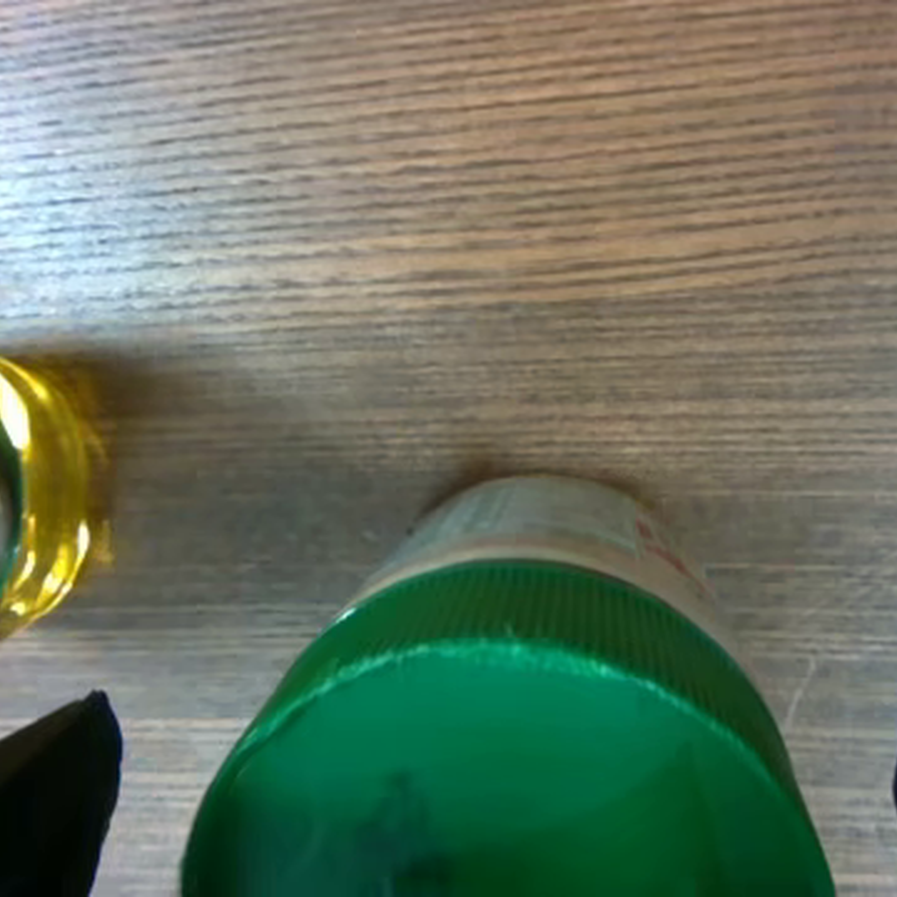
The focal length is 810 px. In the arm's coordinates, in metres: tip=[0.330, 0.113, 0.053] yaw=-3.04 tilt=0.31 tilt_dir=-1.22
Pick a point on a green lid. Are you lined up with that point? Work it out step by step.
Green lid: pixel (512, 738)
Where the gripper would land: (506, 743)
Offset right in the picture ≈ 0.002 m
Offset up in the picture ≈ 0.011 m
Picture right, in the arm's axes = (cos(yaw), sin(yaw)) = (cos(-3.04), sin(-3.04)) = (-0.995, -0.101)
Picture up, in the arm's axes = (-sin(yaw), cos(yaw)) = (0.101, -0.995)
Move = offset right · picture right + offset up · picture up = 0.002 · (-0.995, -0.101) + 0.011 · (0.101, -0.995) = (-0.001, -0.011) m
New position = tip + move = (0.330, 0.113) + (-0.001, -0.011) = (0.329, 0.102) m
Distance to move = √((-0.001)² + (-0.011)²) = 0.011 m
Lined up (within 0.02 m)? 0.011 < 0.02, so yes
